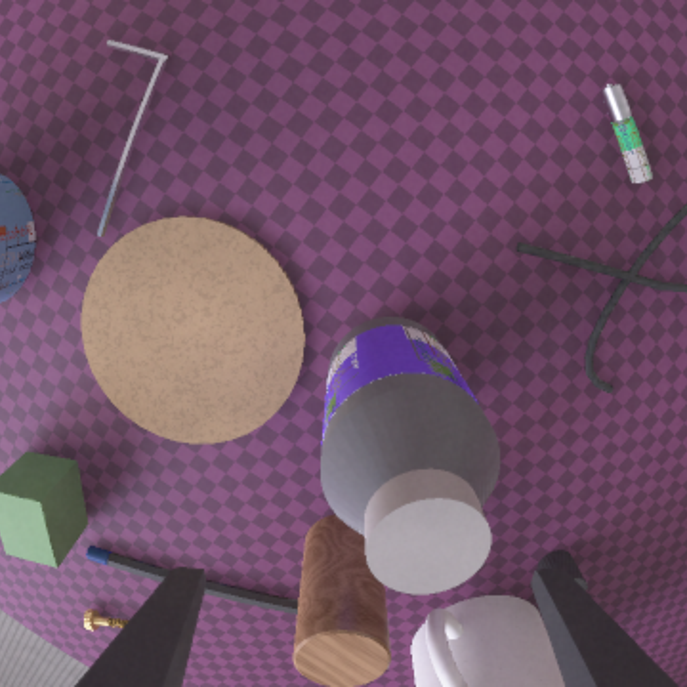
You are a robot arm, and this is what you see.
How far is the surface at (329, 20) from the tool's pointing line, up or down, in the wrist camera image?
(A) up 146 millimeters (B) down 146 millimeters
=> A
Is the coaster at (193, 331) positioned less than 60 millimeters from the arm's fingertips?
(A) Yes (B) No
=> B
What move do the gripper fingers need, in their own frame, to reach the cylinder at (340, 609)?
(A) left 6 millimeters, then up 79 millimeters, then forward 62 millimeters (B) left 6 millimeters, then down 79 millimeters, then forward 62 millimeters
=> B
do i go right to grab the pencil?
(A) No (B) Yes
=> A
